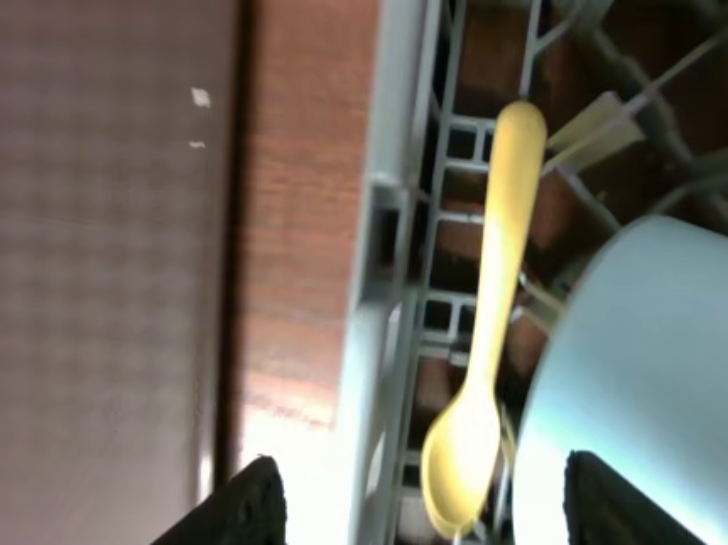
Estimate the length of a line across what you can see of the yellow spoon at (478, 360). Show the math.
True span ≈ 15.7 cm
Opposite edges: (443, 536), (529, 104)
Apparent span = sqrt((529 - 443)^2 + (536 - 104)^2) = 440 px
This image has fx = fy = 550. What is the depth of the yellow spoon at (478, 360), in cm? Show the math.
Distance = focal length * true span / apparent span = 550 * 15.7 / 440 = 19.6 cm
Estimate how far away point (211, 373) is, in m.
0.237
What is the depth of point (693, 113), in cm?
20.3
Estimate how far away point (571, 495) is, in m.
0.093
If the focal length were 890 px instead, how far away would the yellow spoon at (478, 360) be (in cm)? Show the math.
Distance = focal length * true span / apparent span = 890 * 15.7 / 440 = 31.8 cm
